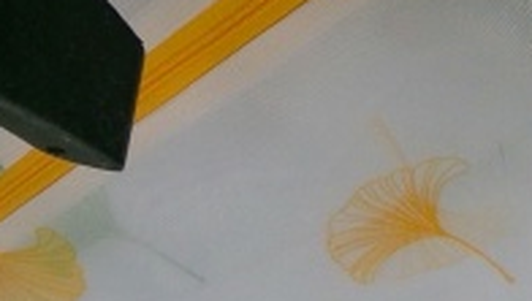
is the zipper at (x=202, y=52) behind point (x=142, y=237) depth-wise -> no
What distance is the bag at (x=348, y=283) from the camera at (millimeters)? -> Looks like 187 millimeters.
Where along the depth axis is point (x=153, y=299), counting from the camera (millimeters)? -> It's roughly 208 millimeters from the lens.
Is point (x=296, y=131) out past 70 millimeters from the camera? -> yes
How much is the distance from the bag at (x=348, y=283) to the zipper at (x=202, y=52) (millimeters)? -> Approximately 86 millimeters.
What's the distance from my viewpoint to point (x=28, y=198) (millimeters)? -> The camera is 191 millimeters from point (x=28, y=198).
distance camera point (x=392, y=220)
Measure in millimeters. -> Estimated at 170 millimeters.
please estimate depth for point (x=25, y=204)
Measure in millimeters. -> The camera is 192 millimeters from point (x=25, y=204).
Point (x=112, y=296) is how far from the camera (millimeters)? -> It's about 211 millimeters away.
